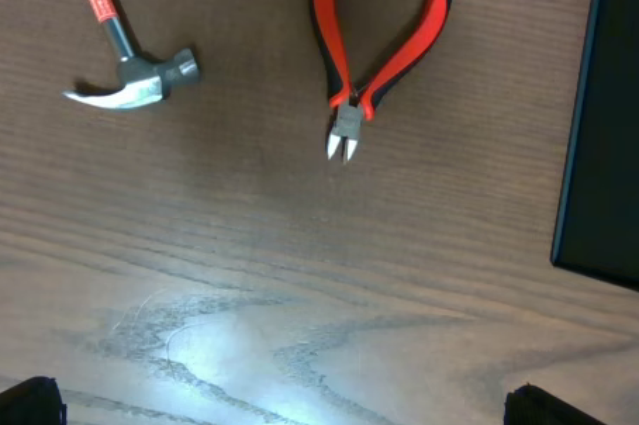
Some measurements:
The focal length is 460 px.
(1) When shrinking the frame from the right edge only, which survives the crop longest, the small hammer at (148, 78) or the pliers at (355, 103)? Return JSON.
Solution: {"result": "the small hammer"}
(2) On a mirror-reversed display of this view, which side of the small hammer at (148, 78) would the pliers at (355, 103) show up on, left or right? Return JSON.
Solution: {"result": "left"}
